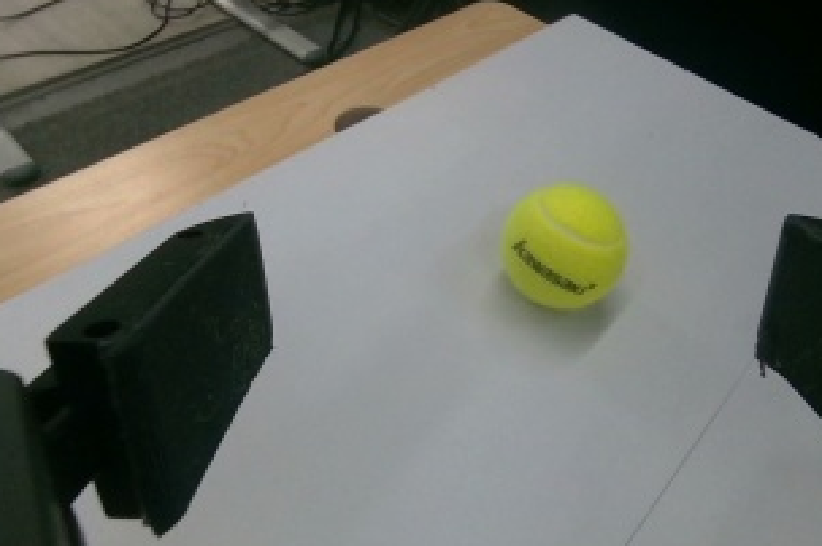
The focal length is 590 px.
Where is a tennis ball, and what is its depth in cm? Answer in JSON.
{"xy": [563, 233], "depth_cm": 28.3}
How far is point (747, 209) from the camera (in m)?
0.41
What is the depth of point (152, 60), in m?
1.58
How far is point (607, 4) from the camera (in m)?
1.27
